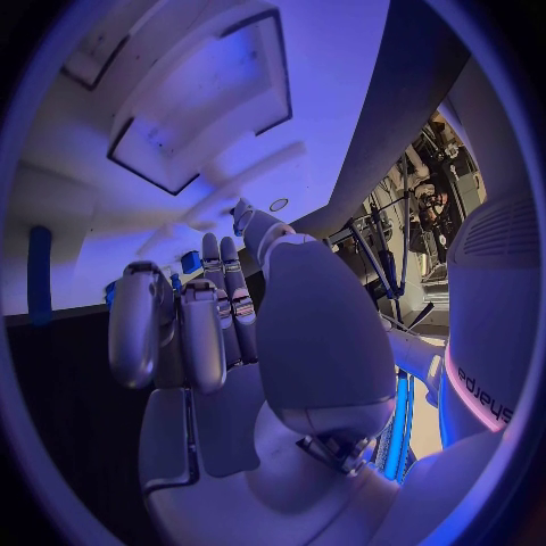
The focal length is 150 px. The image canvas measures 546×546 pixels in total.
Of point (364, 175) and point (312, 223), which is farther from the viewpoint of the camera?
point (312, 223)

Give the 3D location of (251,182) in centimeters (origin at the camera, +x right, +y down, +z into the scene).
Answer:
(-1.3, -5.6, 11.2)

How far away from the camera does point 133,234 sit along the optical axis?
0.099 metres

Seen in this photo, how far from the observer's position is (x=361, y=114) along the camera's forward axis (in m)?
0.085

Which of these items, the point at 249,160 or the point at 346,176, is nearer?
the point at 249,160

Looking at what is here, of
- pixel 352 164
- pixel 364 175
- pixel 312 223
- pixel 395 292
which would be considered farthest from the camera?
pixel 395 292

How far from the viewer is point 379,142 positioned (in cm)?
12.8

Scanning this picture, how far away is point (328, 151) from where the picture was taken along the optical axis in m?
0.118

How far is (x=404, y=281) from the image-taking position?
0.553m

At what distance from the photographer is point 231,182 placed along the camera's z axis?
10.5 centimetres

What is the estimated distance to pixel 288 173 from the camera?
123 mm

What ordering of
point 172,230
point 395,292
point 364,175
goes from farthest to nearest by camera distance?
point 395,292
point 364,175
point 172,230

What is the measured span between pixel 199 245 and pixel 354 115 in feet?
0.609

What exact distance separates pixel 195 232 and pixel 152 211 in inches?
2.13

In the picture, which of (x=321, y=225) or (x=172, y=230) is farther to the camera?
(x=321, y=225)

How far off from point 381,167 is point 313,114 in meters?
0.202

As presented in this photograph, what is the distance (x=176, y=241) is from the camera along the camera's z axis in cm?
14.1

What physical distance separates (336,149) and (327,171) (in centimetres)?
3.0

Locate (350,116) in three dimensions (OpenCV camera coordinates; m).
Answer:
(0.062, -0.095, 0.085)

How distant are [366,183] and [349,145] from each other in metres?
0.158

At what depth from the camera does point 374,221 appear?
0.594 metres

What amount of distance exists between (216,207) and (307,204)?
0.458 feet

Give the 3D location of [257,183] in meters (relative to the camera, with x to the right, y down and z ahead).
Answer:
(-0.009, -0.057, 0.116)
